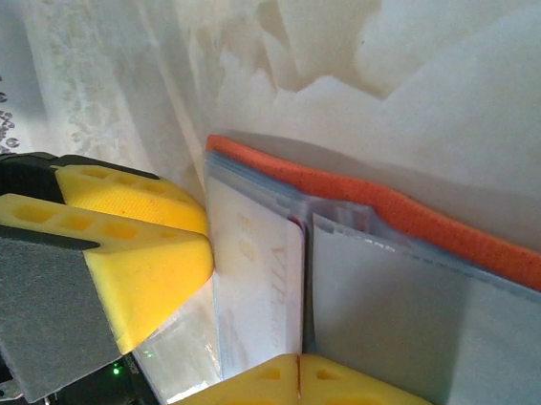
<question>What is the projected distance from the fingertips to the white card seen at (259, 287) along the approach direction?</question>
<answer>0.018 meters.</answer>
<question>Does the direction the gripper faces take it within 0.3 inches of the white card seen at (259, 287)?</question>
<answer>No.</answer>
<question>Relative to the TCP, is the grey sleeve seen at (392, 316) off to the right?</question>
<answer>Yes.</answer>
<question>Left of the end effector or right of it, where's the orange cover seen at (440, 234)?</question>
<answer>Right.</answer>
